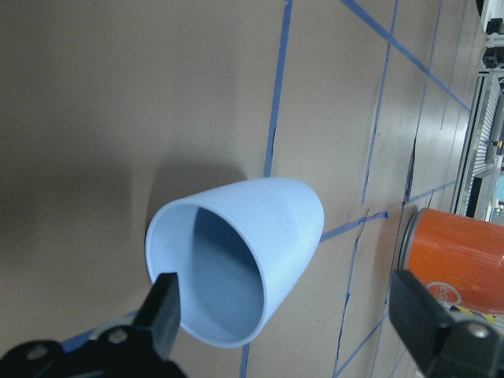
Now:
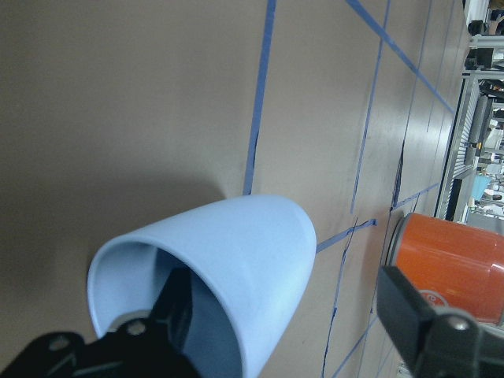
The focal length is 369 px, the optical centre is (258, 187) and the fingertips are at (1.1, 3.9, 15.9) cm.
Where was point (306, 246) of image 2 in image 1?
[314, 220]
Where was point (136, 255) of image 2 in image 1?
[181, 220]
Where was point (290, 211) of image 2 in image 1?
[301, 191]
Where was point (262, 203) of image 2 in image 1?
[279, 184]
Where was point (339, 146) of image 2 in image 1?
[349, 141]
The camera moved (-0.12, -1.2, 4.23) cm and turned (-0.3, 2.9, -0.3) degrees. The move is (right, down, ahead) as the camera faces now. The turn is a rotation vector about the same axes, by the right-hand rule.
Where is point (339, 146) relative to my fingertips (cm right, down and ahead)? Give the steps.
Match in image 1: (349, 141)
Lens distortion: small
Without the rotation = (349, 141) rotated by (0.3, -2.9, 0.3) degrees = (330, 140)
Shift in x = 330 - 339 = -9 px, too small to triangulate
Depth ≈ 37.7 cm
Right of the camera = (x - centre x) · depth / focal length = (339 - 258) · 37.7 / 369 = 8.3 cm
Down from the camera = (y - centre y) · depth / focal length = (146 - 187) · 37.7 / 369 = -4.2 cm
Offset = (right, down, depth) - fingertips = (8.3, -4.2, 37.7) - (1.1, 3.9, 15.9) = (7.2, -8.1, 21.8) cm
If I closed now, would that point be between the fingertips? no
